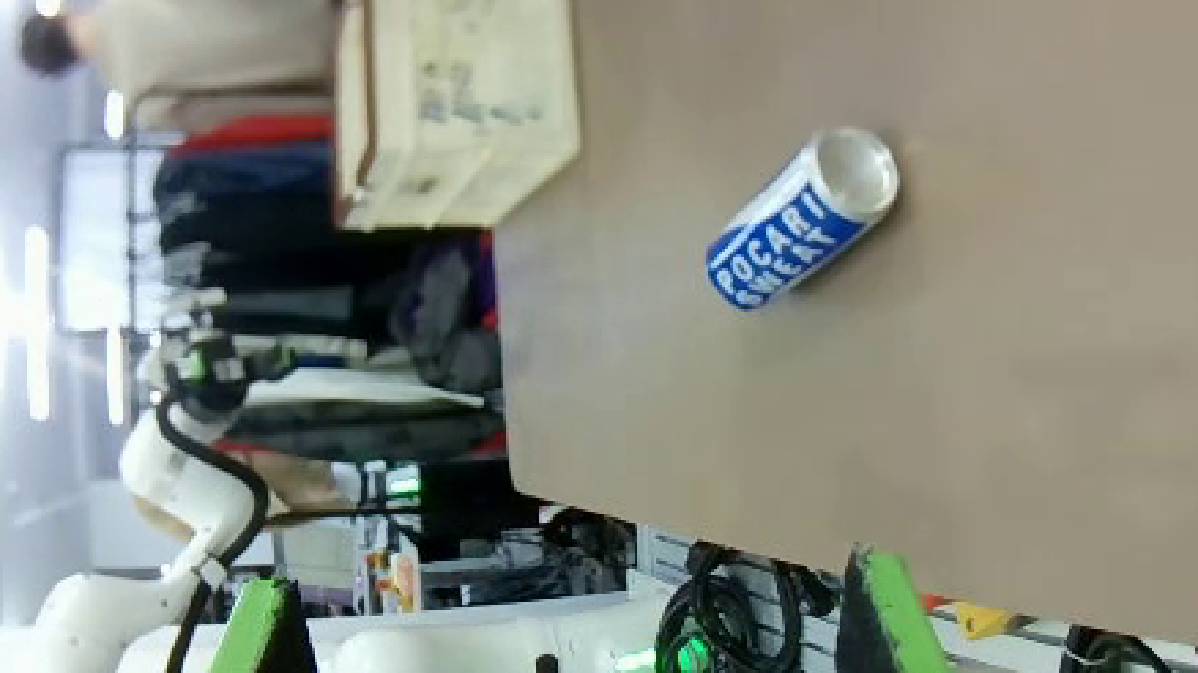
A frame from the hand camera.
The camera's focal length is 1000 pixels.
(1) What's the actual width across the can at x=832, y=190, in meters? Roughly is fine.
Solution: 0.05
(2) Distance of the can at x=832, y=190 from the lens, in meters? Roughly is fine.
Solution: 0.49
